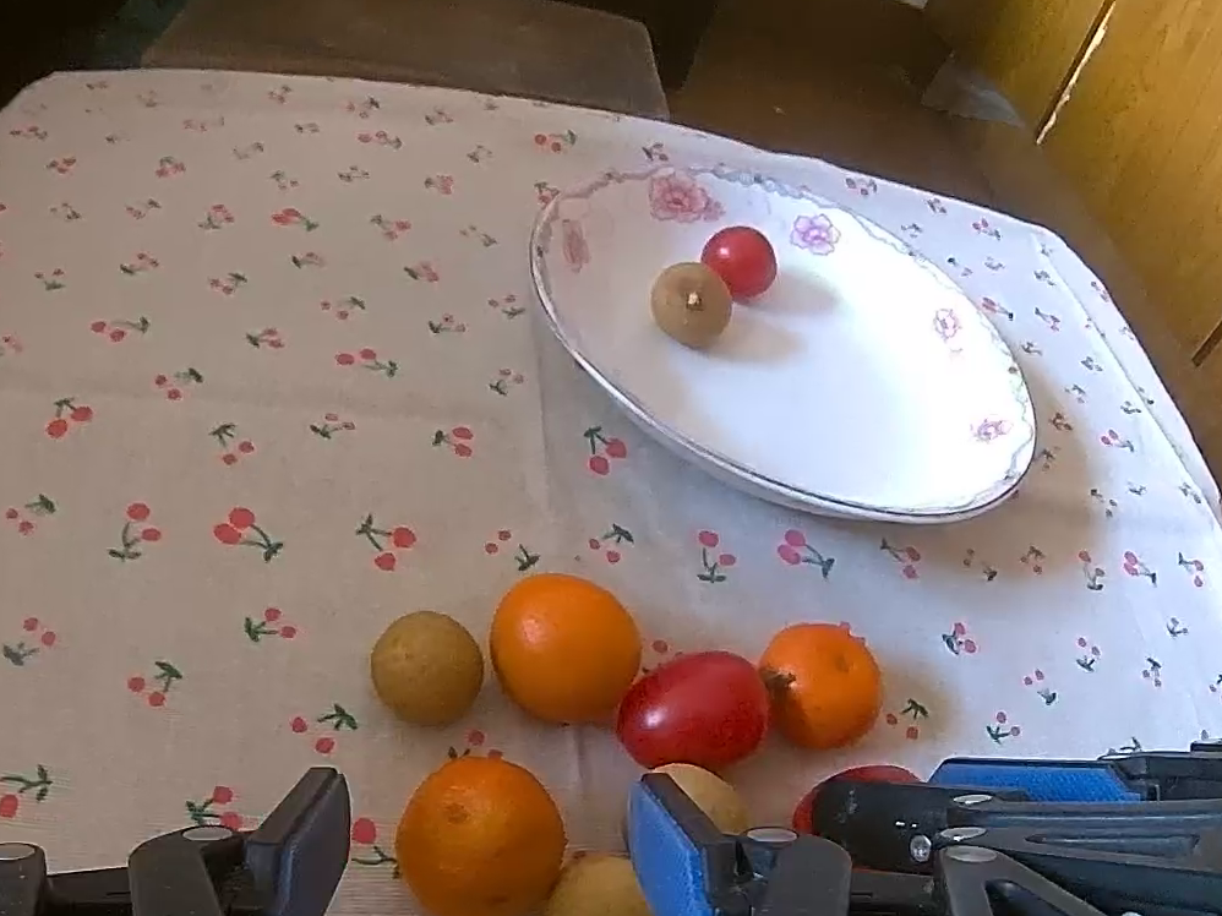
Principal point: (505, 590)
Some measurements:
Question: Taking the camera as the origin, where is the kiwi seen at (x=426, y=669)? Express it as x, y, z in m along x right, y down, z forward.
Answer: (-0.015, 0.019, 0.204)

